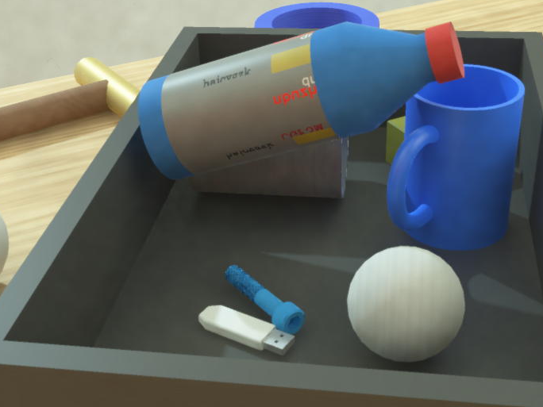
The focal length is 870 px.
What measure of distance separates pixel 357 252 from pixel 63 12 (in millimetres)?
659

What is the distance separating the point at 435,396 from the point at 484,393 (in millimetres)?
18

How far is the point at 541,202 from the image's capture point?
501mm

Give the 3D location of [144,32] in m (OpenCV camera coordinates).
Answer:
(-0.160, -0.216, 1.103)

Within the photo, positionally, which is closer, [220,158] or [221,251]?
[220,158]

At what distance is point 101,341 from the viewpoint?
458mm

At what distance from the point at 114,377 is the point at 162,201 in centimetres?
25.2

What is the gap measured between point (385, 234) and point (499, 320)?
0.327 ft

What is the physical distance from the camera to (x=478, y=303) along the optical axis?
475 millimetres

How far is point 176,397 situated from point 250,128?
0.603 feet

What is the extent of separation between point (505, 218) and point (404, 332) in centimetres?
15.0

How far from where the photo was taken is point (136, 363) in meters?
0.333

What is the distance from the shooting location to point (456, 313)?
412 mm

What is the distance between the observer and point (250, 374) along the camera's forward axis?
0.326 m

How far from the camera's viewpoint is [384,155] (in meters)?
0.624

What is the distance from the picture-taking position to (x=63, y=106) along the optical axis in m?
0.680

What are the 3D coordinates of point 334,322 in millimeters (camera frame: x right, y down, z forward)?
(34, 63, 465)

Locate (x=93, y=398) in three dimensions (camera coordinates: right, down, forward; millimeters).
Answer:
(-69, 76, 338)

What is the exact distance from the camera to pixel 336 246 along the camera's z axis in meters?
0.527
